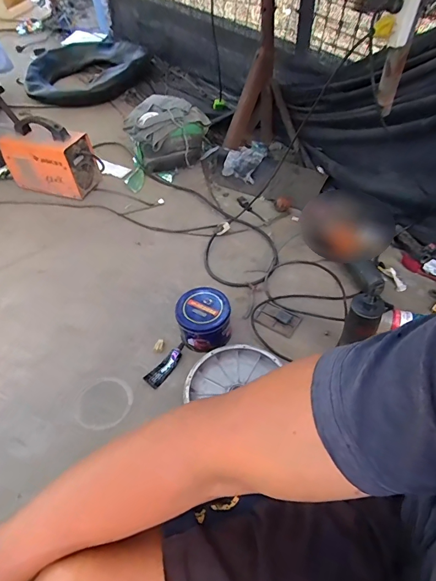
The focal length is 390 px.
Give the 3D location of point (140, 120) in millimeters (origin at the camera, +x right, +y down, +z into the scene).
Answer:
(-235, -517, 1199)

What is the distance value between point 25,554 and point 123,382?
1.779 ft

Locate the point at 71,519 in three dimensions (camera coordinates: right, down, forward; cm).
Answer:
(-11.8, 18.4, 31.7)

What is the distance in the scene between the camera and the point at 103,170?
1.345 metres

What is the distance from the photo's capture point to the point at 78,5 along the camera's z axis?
6.902 ft

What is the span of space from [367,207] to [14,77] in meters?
1.715

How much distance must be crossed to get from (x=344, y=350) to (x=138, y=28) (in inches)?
74.56

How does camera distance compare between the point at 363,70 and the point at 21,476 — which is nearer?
the point at 21,476

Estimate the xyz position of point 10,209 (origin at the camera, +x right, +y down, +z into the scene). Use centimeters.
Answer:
(-66.6, -25.9, 126.7)

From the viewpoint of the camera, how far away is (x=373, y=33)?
67.1cm

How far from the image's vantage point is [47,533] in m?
0.318

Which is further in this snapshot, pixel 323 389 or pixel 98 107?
pixel 98 107

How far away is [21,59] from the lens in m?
1.894

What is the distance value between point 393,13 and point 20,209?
1133 millimetres

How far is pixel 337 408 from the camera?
0.791 ft

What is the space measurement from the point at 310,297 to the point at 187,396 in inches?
15.28

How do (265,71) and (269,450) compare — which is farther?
(265,71)

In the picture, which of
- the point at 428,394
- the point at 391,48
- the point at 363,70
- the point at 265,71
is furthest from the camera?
the point at 265,71

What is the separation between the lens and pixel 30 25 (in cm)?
201.0

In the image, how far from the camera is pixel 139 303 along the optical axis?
1.008m

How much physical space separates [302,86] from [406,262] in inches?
21.62

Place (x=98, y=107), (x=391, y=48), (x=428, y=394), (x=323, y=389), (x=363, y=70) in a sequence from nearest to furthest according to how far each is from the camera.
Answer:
(x=428, y=394), (x=323, y=389), (x=391, y=48), (x=363, y=70), (x=98, y=107)

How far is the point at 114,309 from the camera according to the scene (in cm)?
100.2
